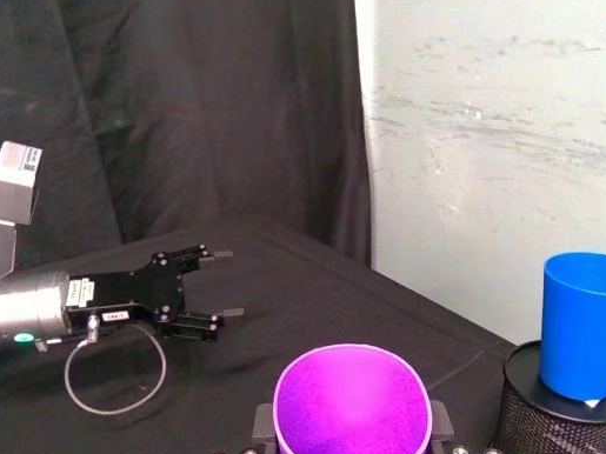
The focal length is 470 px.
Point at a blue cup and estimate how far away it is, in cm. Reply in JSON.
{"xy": [598, 296], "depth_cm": 25.3}
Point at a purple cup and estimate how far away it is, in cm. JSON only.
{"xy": [353, 416], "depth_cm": 17.4}
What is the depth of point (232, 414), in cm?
43.2
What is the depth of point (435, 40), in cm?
80.1
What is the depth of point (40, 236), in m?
0.747
